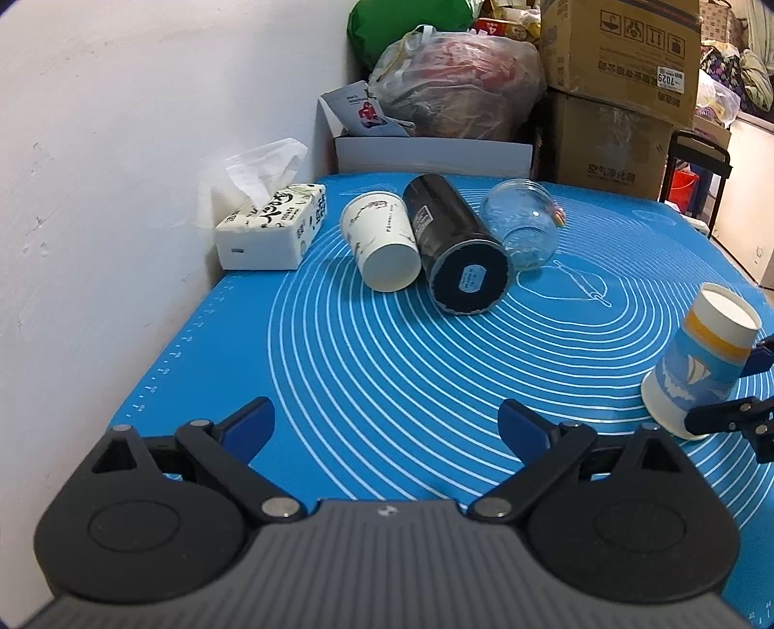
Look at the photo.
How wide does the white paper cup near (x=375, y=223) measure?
5.4 cm
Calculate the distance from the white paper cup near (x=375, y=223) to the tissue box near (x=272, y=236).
10.4 cm
